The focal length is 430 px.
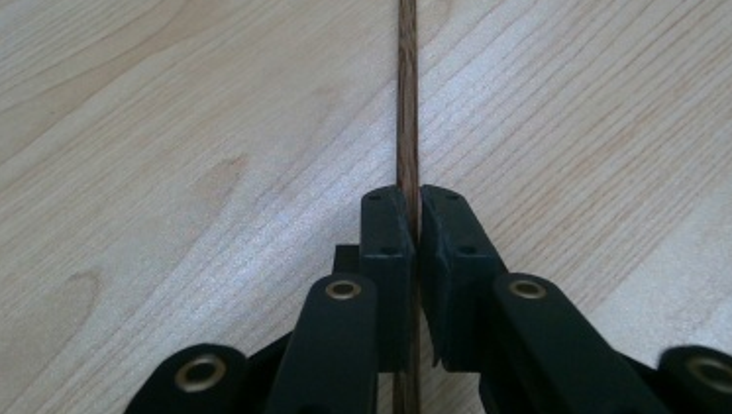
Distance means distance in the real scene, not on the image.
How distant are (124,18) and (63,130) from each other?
4.3cm

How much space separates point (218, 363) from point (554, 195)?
0.093 meters

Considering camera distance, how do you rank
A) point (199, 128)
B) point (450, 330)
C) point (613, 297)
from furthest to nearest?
point (199, 128)
point (613, 297)
point (450, 330)

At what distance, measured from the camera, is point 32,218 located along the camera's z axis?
123mm

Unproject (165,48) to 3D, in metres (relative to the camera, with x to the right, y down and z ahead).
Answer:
(-0.065, -0.052, 0.138)

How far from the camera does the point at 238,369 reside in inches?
2.35

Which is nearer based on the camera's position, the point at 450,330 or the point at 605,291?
the point at 450,330

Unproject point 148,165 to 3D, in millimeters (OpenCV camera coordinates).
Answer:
(-64, -12, 125)

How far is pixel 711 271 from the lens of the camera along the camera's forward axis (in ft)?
0.346

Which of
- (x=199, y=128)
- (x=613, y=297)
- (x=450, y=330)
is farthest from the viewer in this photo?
(x=199, y=128)

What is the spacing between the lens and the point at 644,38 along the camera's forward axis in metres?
0.127

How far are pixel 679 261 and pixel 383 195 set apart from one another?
0.255 feet

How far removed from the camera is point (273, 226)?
117 millimetres

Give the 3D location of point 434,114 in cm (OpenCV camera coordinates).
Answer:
(2.0, -2.7, 12.4)

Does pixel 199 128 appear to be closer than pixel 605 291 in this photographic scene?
No

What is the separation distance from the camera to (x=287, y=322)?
10.9cm

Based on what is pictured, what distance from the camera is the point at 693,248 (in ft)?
0.352

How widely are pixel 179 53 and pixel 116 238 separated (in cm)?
6.2

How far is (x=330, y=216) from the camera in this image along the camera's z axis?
4.60 inches

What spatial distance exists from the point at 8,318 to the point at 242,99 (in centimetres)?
8.7

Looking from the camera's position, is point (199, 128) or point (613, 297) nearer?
point (613, 297)

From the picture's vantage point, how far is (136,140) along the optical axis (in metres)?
0.128

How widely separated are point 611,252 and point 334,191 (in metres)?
0.074
